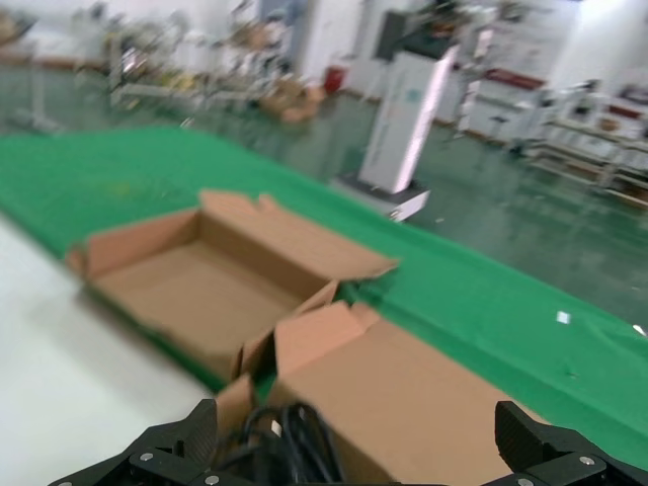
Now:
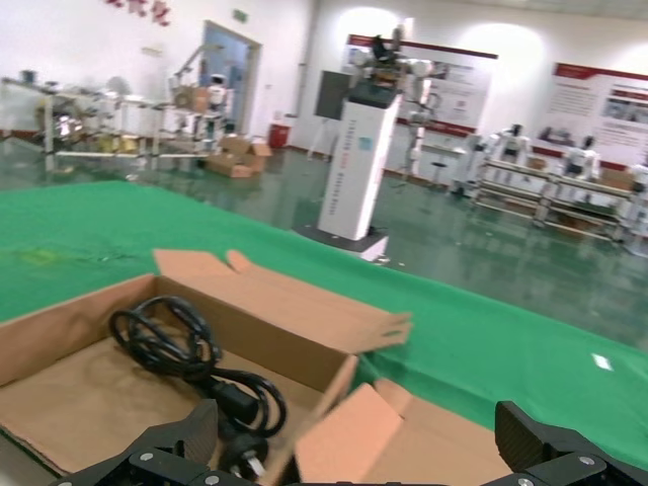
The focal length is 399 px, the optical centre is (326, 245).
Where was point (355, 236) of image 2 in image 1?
[395, 189]
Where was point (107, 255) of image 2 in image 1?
[166, 190]
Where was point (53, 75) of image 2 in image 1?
[122, 6]
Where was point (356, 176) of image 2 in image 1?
[402, 129]
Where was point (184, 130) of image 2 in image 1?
[241, 68]
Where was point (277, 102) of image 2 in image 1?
[336, 42]
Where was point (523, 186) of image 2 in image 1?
[588, 149]
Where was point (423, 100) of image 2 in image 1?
[479, 53]
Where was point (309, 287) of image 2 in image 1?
[323, 230]
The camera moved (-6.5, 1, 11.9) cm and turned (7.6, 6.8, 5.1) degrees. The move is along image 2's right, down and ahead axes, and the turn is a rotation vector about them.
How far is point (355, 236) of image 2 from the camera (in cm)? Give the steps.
Same point in image 1: (395, 189)
Lens distortion: small
With the camera's turn undone = (395, 189) rotated by (-7.6, -6.8, -5.1) degrees = (344, 239)
Parallax in x = 344 - 355 = -11 px
Pixels from centre = 344 - 326 = 18 px
Depth = (focal length * move right - pixels from centre * move ahead) / parallax = (399 * (-6.5) - 18 * 11.9) / (-11) = (-2593.5 - 214.2) / (-11) = -2807.7 / (-11) = 255.2 cm
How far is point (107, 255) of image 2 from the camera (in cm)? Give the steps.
Same point in image 1: (166, 190)
Lens distortion: small
With the camera's turn undone = (166, 190) rotated by (-7.6, -6.8, -5.1) degrees = (107, 259)
Parallax in y = 259 - 255 = 4 px, too small to triangulate
Estimated depth: about 57.0 cm
